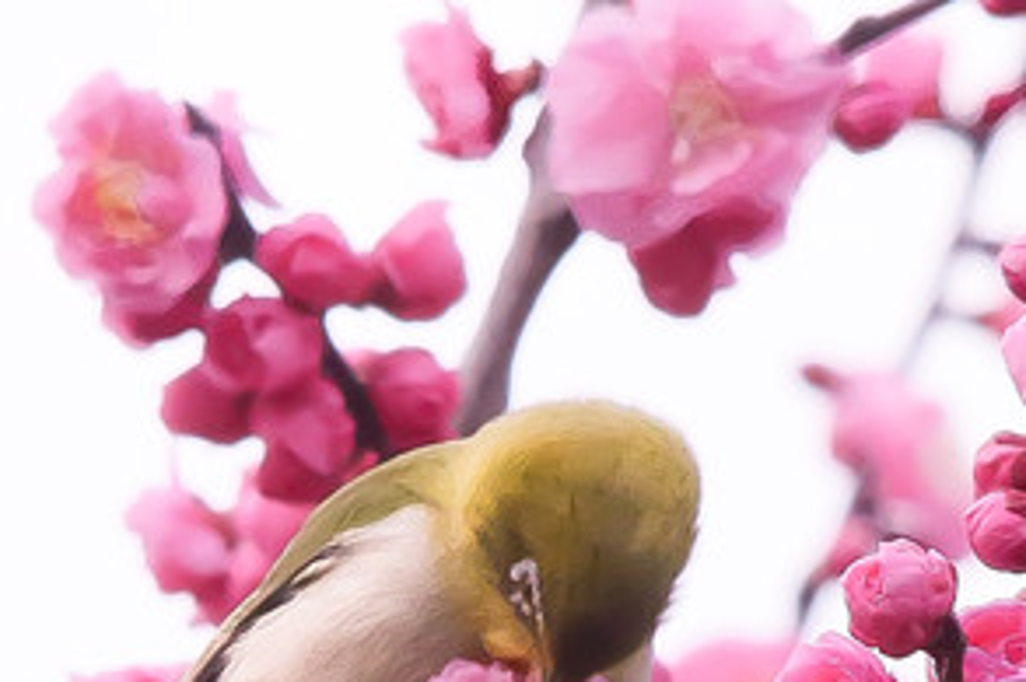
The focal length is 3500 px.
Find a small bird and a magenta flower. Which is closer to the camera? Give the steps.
Small bird: pixel (355, 669), depth ≈ 35.6 cm
Magenta flower: pixel (134, 201), depth ≈ 42.8 cm
Compare the depths: 35.6 < 42.8
Closer to the camera: small bird
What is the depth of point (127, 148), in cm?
43.6
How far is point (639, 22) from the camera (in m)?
0.42
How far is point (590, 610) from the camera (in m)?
0.33
